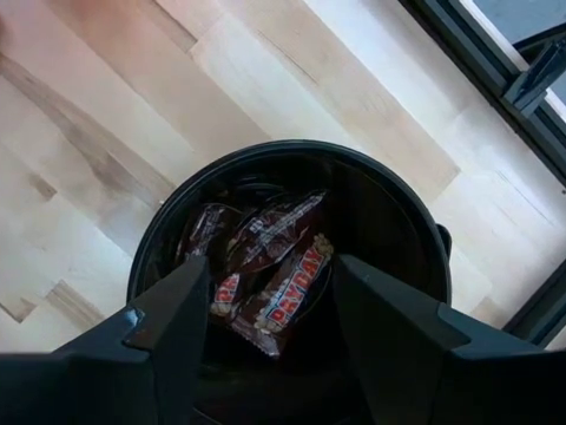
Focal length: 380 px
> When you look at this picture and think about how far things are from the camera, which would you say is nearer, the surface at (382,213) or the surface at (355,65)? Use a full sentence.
In the comparison between the surface at (382,213) and the surface at (355,65), the closer to the camera is the surface at (382,213).
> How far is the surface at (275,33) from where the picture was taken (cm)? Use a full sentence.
The surface at (275,33) has a depth from the camera of 27.6 cm.
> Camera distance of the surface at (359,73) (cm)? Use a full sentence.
The surface at (359,73) has a depth from the camera of 29.0 cm.
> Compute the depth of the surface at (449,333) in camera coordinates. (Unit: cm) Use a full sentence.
In camera coordinates, the surface at (449,333) has a depth of 6.8 cm.
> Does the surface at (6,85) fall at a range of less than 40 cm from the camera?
yes
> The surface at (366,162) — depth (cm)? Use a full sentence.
The camera is separated from the surface at (366,162) by 17.4 cm.
